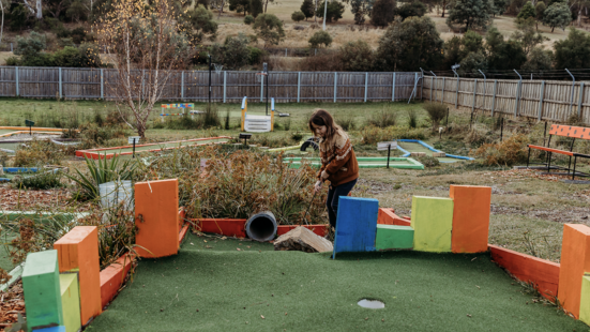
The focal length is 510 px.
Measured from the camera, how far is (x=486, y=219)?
11.9 ft

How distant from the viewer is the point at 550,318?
2.77 m

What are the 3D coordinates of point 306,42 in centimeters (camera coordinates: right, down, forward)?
(104, -1072, 4360)

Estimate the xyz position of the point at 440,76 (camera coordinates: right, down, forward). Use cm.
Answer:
(900, -552, 3080)

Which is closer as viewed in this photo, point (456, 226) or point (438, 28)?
point (456, 226)

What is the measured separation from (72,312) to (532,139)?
1305 cm

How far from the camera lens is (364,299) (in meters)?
2.89

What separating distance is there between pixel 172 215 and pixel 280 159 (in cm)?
255

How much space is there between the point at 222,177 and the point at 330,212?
118 cm

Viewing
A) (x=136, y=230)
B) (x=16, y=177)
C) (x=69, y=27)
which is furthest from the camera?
(x=69, y=27)

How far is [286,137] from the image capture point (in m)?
14.9

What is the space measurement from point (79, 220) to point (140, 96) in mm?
12048

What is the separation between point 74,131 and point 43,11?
133ft

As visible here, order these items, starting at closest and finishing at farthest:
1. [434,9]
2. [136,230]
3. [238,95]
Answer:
[136,230] < [238,95] < [434,9]

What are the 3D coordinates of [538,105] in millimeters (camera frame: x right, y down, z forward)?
(9612, -2388, 19584)

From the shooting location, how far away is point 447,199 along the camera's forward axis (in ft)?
11.8

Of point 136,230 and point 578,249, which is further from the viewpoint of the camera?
point 136,230

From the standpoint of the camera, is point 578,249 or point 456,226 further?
point 456,226

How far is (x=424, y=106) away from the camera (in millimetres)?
18678

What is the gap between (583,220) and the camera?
591 cm

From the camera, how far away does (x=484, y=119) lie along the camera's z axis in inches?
790

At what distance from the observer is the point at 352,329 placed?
253cm

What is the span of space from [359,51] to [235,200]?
30.3 meters
